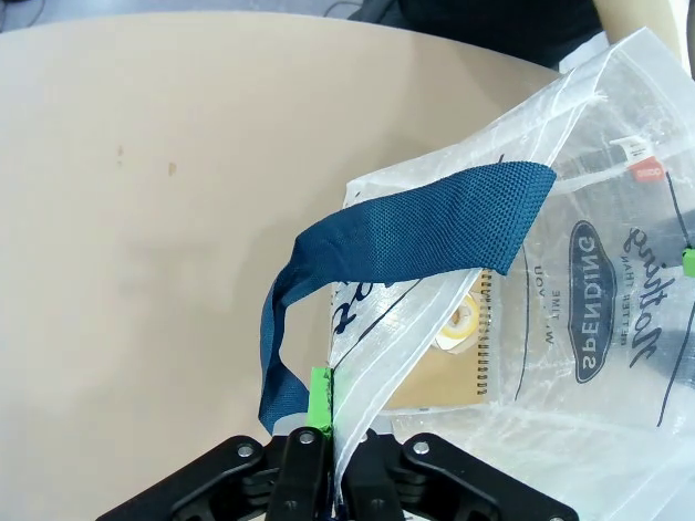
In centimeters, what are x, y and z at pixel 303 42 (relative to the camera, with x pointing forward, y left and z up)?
(38.0, 4.6, 23.1)

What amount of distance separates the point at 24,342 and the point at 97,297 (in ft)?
0.341

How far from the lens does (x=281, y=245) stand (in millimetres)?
380

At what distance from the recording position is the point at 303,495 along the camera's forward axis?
7.4cm

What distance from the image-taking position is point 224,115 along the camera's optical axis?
36.3cm

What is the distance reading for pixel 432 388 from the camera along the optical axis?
35.9 cm

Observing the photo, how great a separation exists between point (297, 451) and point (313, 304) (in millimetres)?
295

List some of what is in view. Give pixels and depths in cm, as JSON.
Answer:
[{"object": "navy strap", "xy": [401, 233], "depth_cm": 11.7}]

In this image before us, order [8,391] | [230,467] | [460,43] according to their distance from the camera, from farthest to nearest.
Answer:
[460,43] > [8,391] > [230,467]

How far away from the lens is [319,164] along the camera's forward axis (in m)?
0.387

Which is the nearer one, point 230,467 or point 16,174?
point 230,467

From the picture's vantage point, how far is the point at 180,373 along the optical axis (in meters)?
0.354

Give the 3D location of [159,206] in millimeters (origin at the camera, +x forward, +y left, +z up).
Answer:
(349, 177, 52)

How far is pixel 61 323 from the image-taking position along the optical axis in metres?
0.321

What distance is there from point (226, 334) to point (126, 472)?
0.637 feet

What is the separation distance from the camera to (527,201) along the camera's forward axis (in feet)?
0.322

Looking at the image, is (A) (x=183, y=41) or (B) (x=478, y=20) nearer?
(A) (x=183, y=41)

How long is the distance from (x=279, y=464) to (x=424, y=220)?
0.077m
